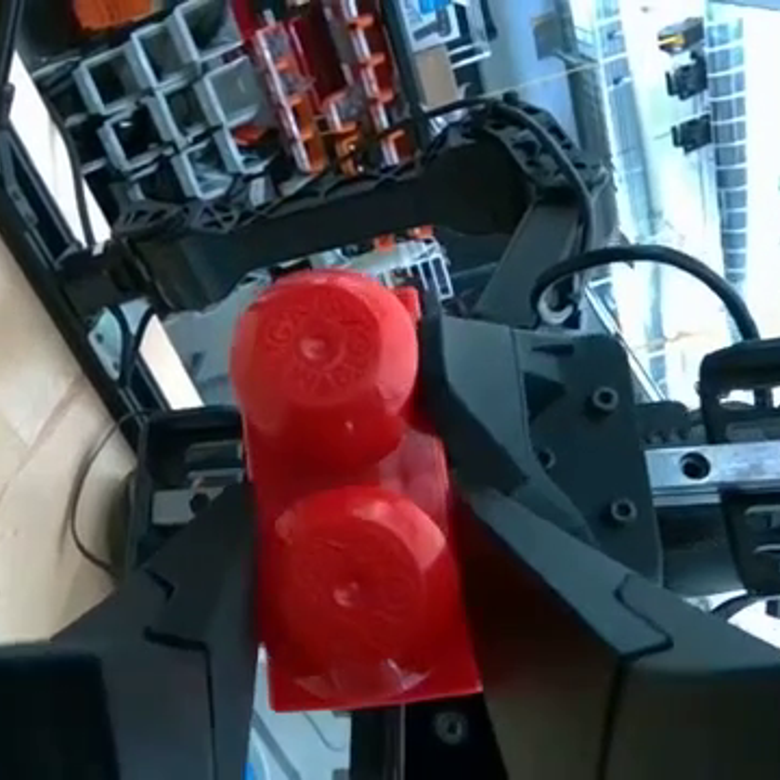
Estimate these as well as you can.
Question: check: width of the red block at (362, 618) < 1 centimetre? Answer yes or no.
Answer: no

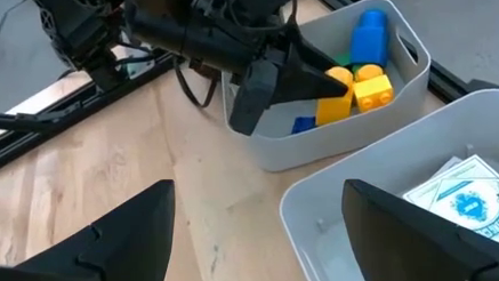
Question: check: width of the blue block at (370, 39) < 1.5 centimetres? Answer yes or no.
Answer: no

